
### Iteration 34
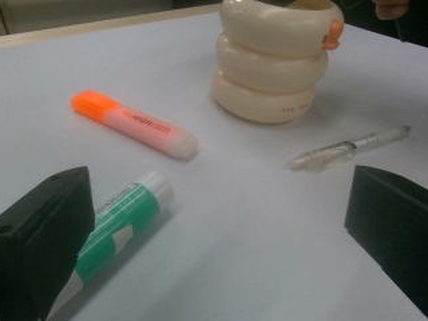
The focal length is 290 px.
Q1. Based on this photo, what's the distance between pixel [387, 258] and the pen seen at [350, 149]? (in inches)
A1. 7.6 inches.

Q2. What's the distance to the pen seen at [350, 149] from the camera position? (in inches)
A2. 10.0 inches.

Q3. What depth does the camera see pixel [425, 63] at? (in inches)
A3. 18.1 inches.

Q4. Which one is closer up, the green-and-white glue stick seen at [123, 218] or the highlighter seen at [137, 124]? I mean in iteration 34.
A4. The green-and-white glue stick.

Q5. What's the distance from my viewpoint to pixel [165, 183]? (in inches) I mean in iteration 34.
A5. 6.9 inches.


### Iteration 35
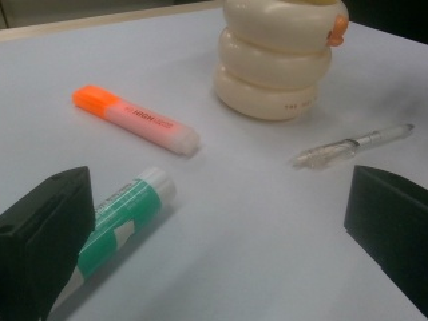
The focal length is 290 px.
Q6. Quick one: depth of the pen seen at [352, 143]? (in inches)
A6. 10.0 inches.

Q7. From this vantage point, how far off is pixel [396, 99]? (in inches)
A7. 13.7 inches.

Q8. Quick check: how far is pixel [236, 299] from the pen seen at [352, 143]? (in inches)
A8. 6.7 inches.


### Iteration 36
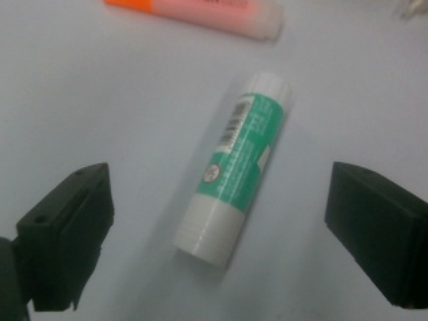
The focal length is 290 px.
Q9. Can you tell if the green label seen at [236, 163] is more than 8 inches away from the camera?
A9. No.

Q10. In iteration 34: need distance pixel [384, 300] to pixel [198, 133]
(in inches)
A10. 6.8 inches.

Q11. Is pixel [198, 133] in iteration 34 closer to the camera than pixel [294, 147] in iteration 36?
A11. No.

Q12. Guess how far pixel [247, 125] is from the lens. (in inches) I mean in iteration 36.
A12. 5.4 inches.

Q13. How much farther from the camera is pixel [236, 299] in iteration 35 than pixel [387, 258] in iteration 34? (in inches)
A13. 2.8 inches.

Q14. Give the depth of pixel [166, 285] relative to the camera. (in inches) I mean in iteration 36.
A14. 5.4 inches.

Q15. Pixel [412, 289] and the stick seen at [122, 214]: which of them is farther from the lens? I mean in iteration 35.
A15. The stick seen at [122, 214].

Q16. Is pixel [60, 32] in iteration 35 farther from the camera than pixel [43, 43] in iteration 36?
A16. Yes.

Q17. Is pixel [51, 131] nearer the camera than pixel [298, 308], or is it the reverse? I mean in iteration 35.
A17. Pixel [298, 308].

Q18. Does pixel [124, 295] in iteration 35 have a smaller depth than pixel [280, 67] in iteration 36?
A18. Yes.

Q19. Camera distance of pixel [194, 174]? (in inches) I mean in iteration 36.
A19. 6.1 inches.

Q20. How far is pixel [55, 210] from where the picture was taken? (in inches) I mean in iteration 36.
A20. 2.6 inches.

